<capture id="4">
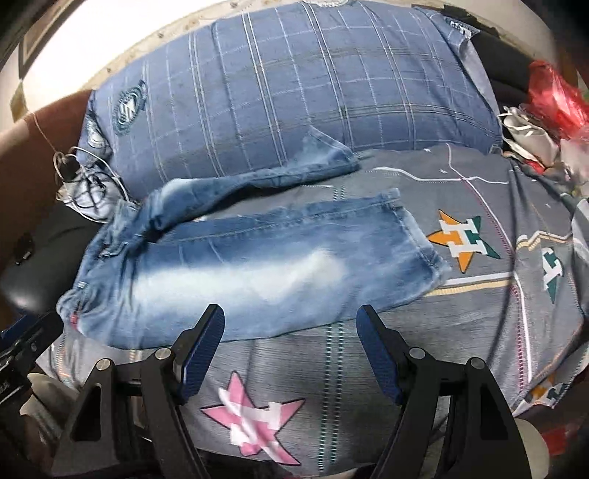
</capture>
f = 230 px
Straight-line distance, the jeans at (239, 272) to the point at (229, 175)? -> 0.332 m.
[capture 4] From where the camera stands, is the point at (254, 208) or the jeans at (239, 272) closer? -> The jeans at (239, 272).
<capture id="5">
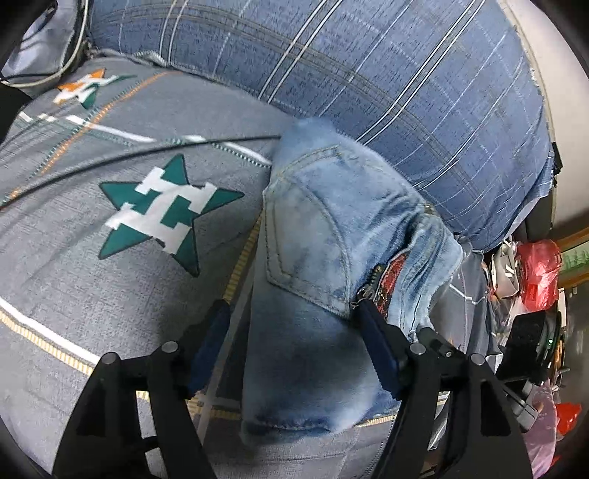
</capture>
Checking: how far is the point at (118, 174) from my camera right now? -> 0.126 m.
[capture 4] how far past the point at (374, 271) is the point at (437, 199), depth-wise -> 0.055 m.
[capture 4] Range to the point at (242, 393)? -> 0.163 m.
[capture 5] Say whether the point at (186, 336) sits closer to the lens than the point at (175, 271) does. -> Yes.
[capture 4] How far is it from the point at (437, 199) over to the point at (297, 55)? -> 0.414 m.
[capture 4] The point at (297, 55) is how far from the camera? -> 0.367 m.
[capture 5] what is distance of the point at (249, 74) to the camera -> 0.215 m.
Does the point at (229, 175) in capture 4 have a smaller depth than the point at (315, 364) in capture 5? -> No.
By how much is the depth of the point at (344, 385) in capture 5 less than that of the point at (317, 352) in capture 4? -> 0.090 m.
